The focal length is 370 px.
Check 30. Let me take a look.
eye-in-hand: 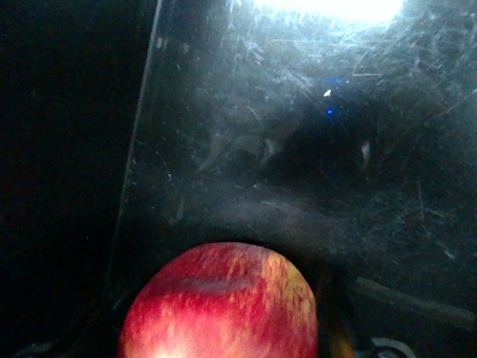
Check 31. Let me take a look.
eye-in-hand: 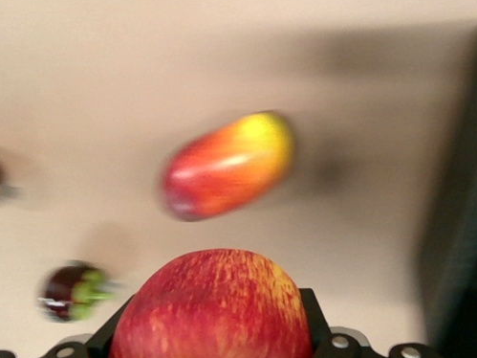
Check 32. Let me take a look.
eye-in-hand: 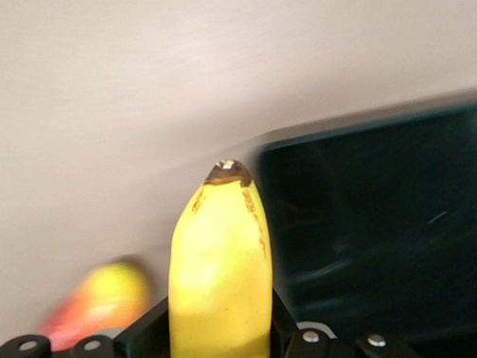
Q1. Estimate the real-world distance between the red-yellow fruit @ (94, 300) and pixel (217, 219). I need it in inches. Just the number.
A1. 8.4

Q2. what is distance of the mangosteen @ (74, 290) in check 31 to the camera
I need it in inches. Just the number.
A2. 16.0

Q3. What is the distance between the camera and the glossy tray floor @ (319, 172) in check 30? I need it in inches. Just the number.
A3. 5.5

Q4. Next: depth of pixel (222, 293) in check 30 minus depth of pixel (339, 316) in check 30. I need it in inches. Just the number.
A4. -0.8

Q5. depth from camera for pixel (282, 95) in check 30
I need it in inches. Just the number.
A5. 5.3

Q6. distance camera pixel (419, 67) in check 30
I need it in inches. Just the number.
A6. 4.8

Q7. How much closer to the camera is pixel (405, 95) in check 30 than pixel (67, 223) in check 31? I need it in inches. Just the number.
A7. 11.7

